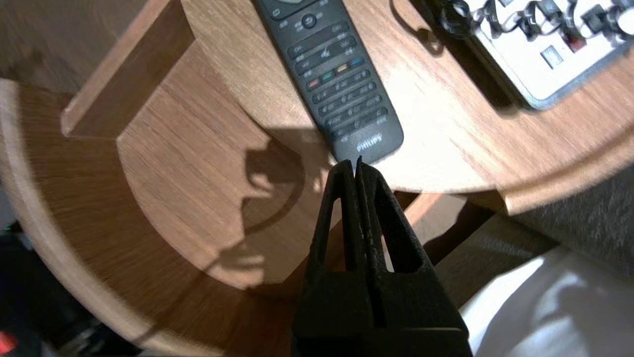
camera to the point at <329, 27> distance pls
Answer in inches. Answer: 7.7 inches.
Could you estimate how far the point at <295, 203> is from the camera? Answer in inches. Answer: 12.9 inches.
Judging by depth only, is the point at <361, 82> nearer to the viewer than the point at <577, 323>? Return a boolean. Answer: True
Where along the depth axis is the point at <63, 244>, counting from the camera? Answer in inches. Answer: 8.9 inches.
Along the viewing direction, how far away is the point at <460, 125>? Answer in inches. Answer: 8.4 inches.
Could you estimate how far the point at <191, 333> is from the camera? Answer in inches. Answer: 9.8 inches.
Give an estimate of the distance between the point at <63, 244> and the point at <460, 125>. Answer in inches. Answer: 11.4 inches.
